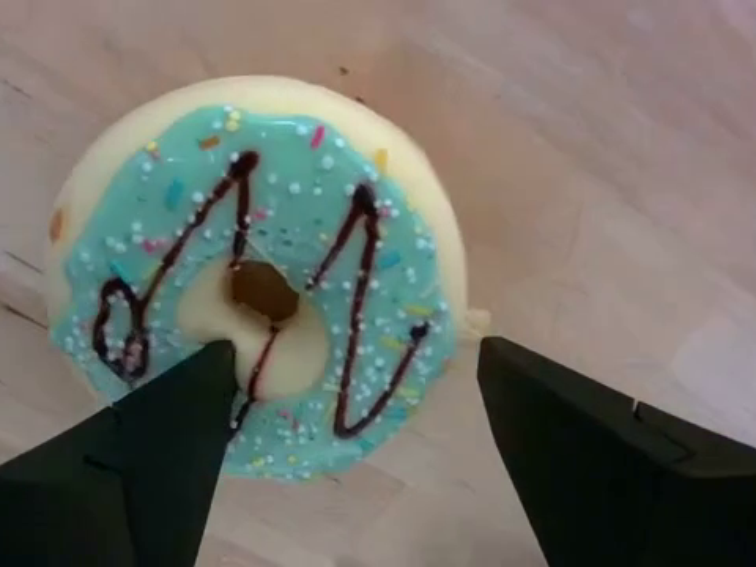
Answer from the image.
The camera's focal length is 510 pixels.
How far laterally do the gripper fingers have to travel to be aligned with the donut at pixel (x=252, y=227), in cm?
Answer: 2.2 to the left
